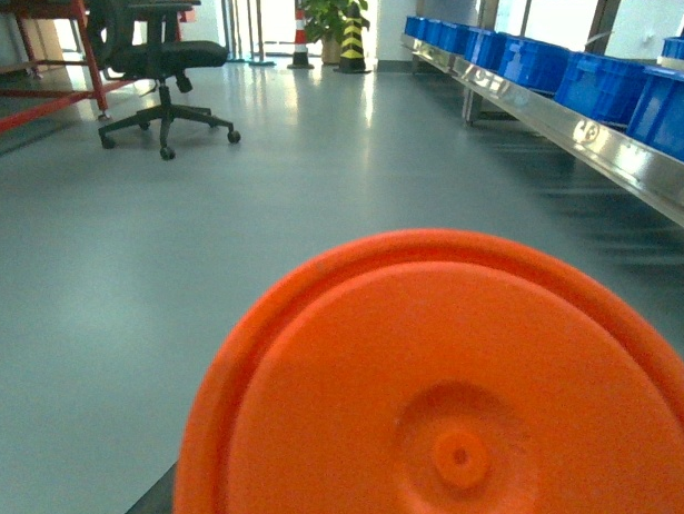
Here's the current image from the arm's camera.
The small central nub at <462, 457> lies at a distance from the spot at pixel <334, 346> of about 2.9cm.
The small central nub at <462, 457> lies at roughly 7.5cm from the camera.
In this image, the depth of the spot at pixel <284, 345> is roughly 8.3cm.
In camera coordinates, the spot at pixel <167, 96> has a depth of 219.2cm.
